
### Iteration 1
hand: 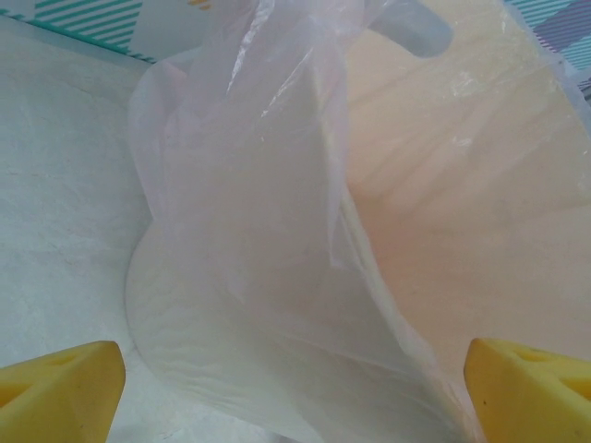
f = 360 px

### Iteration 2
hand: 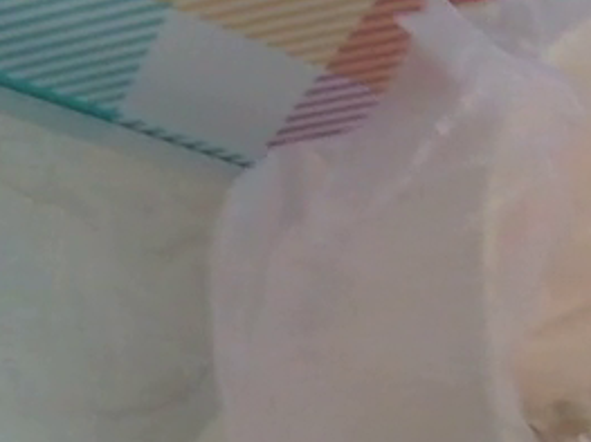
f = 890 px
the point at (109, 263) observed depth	46 centimeters

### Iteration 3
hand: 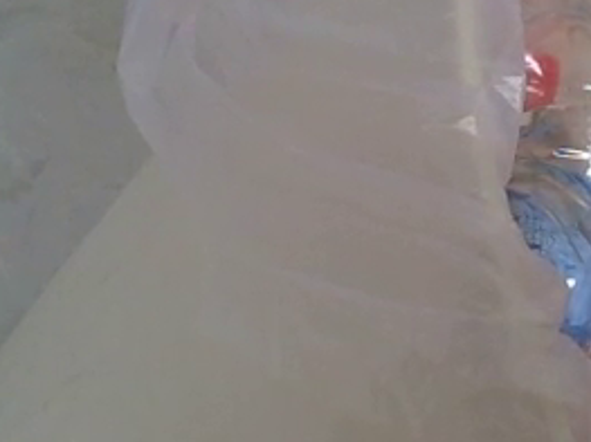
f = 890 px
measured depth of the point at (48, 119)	41 centimeters

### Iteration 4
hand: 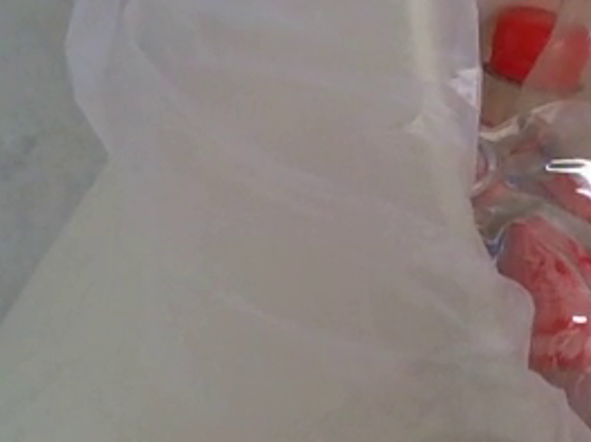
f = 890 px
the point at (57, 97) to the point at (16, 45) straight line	3 centimeters
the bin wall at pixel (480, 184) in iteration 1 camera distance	29 centimeters

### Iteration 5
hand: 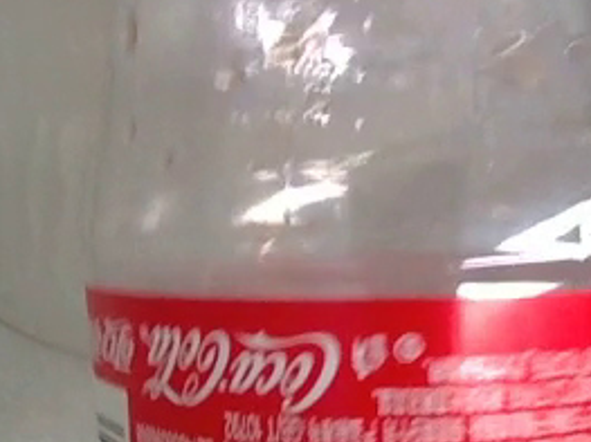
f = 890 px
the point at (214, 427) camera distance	8 centimeters
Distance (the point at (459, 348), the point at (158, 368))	3 centimeters
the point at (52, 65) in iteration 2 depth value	49 centimeters
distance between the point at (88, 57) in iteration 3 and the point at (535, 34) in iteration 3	23 centimeters
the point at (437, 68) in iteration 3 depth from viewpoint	9 centimeters
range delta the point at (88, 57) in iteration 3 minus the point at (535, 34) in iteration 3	16 centimeters
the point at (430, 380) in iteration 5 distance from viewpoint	7 centimeters
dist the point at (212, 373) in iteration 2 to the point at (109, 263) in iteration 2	8 centimeters
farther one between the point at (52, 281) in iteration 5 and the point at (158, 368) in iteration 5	The point at (52, 281) in iteration 5
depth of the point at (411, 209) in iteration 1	33 centimeters
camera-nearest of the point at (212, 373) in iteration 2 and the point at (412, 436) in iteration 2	The point at (412, 436) in iteration 2
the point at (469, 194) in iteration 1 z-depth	30 centimeters
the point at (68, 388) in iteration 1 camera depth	7 centimeters
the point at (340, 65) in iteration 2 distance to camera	49 centimeters
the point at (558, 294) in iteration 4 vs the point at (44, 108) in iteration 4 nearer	The point at (558, 294) in iteration 4
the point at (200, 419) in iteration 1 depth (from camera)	33 centimeters
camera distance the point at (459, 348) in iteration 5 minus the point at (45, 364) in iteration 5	-32 centimeters
